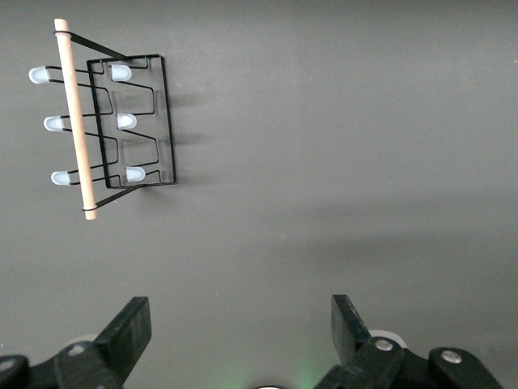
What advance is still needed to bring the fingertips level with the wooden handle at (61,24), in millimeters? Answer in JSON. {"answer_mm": 231}
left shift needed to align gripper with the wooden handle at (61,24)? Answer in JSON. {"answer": true}
